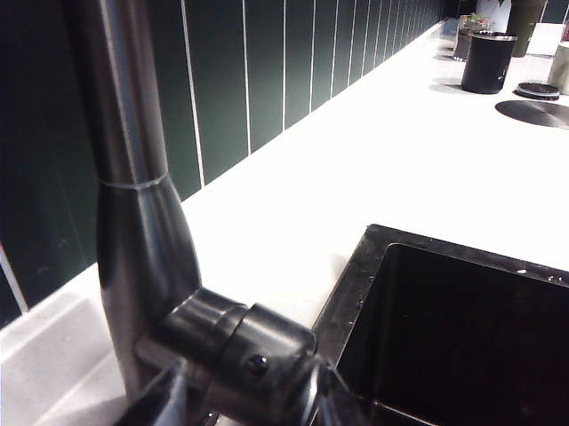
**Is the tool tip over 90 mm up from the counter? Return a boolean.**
true

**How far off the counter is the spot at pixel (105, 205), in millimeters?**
Its height is 139 mm.

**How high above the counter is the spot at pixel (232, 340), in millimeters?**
It's 94 mm up.

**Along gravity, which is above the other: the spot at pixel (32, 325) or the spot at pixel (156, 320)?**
The spot at pixel (156, 320) is higher.

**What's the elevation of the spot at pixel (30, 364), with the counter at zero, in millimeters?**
It's 41 mm up.

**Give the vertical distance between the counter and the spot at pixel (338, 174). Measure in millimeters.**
It's 0 mm up.

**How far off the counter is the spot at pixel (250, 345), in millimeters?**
Its height is 94 mm.

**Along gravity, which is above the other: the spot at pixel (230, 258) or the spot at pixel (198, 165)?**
It's the spot at pixel (198, 165).

